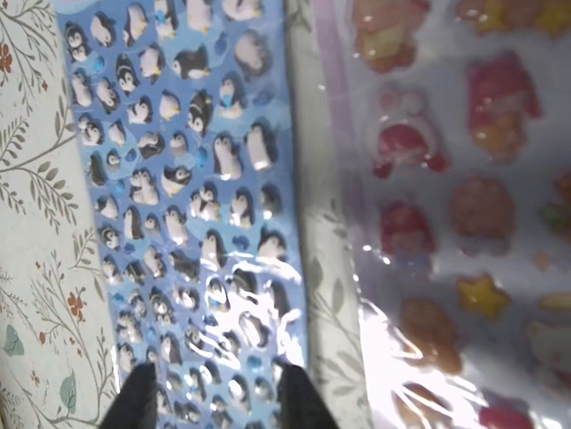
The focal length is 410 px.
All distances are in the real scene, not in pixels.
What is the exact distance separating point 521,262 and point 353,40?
54 millimetres

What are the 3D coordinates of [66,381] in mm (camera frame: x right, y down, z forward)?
(-120, 83, 219)

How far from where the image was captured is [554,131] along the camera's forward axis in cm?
8.1

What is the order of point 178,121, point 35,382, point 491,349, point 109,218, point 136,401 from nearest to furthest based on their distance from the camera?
point 136,401
point 491,349
point 178,121
point 109,218
point 35,382

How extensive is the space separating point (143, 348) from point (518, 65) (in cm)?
15.5

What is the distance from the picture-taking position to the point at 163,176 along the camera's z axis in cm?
13.4

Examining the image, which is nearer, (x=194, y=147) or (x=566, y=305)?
(x=566, y=305)

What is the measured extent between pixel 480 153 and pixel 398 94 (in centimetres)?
1.9

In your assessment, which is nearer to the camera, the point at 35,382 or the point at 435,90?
the point at 435,90

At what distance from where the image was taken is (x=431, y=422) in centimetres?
11.3

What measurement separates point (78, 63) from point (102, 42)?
17 mm

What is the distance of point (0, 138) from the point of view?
185mm

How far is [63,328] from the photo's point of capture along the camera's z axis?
205mm

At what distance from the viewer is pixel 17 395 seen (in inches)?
10.48

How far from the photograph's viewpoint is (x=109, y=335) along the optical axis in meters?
0.183

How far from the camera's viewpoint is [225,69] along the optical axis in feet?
0.358

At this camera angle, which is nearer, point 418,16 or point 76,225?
point 418,16

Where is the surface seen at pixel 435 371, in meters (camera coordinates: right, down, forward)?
(0.034, 0.033, 0.108)

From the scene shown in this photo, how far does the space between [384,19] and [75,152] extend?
12.9 centimetres

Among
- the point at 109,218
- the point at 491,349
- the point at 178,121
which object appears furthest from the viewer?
the point at 109,218

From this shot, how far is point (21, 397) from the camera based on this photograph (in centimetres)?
26.3

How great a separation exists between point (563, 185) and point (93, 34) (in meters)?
0.137

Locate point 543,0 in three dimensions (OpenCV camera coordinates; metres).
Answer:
(0.044, -0.035, 0.074)
